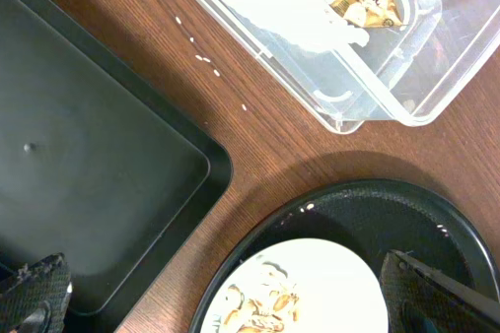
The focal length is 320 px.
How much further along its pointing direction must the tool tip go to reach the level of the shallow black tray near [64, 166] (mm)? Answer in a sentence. Only counting the approach direction, the shallow black tray near [64, 166] is forward of the fingertip plane by 153 millimeters.
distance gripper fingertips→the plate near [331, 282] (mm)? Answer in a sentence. The plate near [331, 282] sits 251 millimeters from the gripper's fingertips.
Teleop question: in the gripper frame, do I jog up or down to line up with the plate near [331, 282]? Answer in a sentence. To aim directly at the plate near [331, 282], the end effector must shift, in its own frame, down.
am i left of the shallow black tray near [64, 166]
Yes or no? No.
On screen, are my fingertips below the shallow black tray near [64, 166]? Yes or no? Yes.
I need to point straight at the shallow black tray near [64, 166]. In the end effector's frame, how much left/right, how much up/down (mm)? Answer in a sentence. The in-plane displacement from the gripper axis to the shallow black tray near [64, 166] amounts to 130 millimeters to the left and 46 millimeters down.
